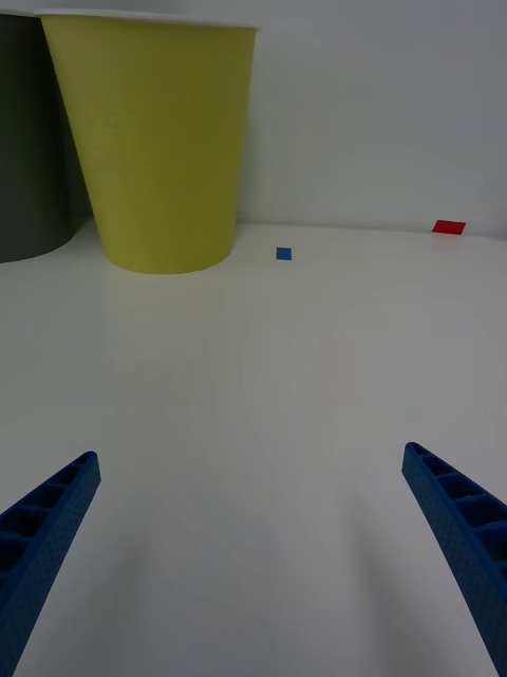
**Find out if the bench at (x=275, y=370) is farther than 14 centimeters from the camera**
Yes.

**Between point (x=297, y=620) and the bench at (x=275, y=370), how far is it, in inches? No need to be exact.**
7 inches or so.

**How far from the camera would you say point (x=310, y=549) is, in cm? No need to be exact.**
Close to 21 centimeters.

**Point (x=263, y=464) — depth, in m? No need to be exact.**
That's 0.25 meters.

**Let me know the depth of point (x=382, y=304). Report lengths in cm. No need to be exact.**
About 42 centimeters.

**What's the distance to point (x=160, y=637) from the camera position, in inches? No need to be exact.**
Maybe 7 inches.

